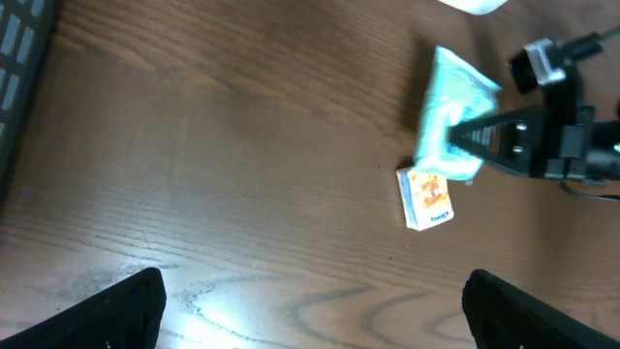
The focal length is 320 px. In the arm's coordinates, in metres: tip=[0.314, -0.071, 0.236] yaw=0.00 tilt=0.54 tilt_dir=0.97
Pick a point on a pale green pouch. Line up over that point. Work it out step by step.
Pale green pouch: at (461, 91)
Going straight down, the gripper lands at: (235, 203)
Offset right in the picture ≈ 0.212 m
Offset up in the picture ≈ 0.115 m
Picture right, in the arm's axes = (cos(yaw), sin(yaw)) = (cos(0.00), sin(0.00)) = (1.000, 0.000)
Picture up, in the arm's axes = (-sin(yaw), cos(yaw)) = (0.000, 1.000)
Move = offset right * picture right + offset up * picture up = 0.212 * (1.000, 0.000) + 0.115 * (0.000, 1.000) = (0.212, 0.115) m
Target = tip + move = (0.314, -0.071) + (0.212, 0.115) = (0.526, 0.044) m
Length of the move = sqrt(0.212^2 + 0.115^2) = 0.241 m
Already lined up (within 0.02 m)? 0.241 >= 0.02, so no
